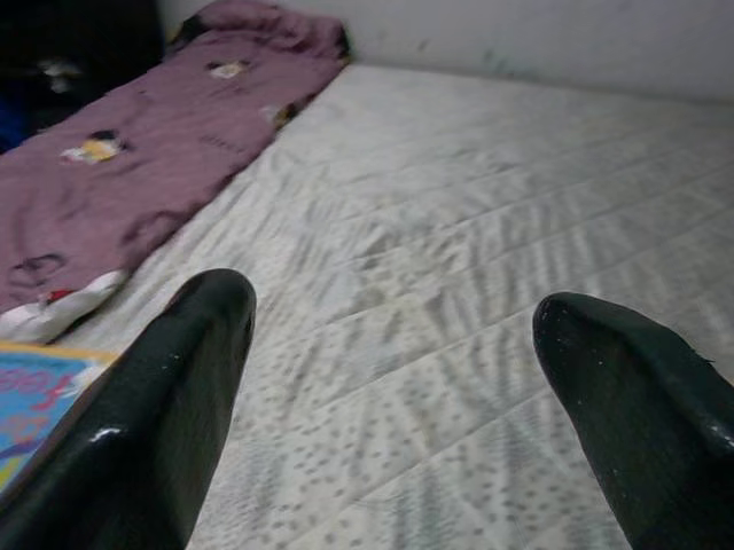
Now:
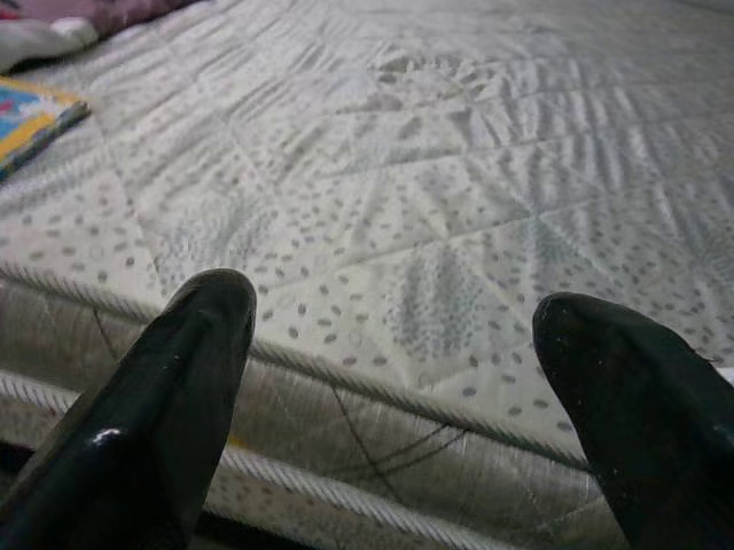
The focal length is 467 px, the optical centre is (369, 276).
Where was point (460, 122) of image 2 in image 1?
[434, 310]
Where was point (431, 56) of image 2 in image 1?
[406, 228]
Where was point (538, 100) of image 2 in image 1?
[503, 263]
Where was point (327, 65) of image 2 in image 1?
[317, 263]
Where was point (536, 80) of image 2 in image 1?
[501, 238]
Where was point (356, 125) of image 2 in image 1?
[345, 334]
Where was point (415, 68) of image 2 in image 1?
[394, 245]
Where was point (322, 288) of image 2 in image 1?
[327, 537]
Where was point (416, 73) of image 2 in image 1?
[395, 252]
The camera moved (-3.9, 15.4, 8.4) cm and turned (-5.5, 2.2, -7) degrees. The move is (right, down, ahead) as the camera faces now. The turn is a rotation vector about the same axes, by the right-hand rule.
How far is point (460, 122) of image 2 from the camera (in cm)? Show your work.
In image 1: (434, 310)
Lens distortion: small
Corrected for the turn = (434, 310) rotated by (5.5, -2.2, 7) degrees = (414, 272)
Disparity in y = 272 − 122 = 150 px
Pixels from centre = 272 − 276 = -4 px
Depth = (focal length × move down − pixels from centre × move ahead) / disparity = (467 × 15.4 − (-4) × 8.4) / 150 = (7191.8 − (-33.6)) / 150 = 7225.4 / 150 = 48.2 cm
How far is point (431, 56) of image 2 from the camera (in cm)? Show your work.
In image 1: (406, 228)
Lens distortion: small
Corrected for the turn = (406, 228) rotated by (5.5, -2.2, 7) degrees = (397, 186)
Disparity in y = 186 − 56 = 130 px
Pixels from centre = 186 − 276 = -90 px
Depth = (focal length × move down − pixels from centre × move ahead) / disparity = (467 × 15.4 − (-90) × 8.4) / 130 = (7191.8 − (-756)) / 130 = 7947.8 / 130 = 61.1 cm
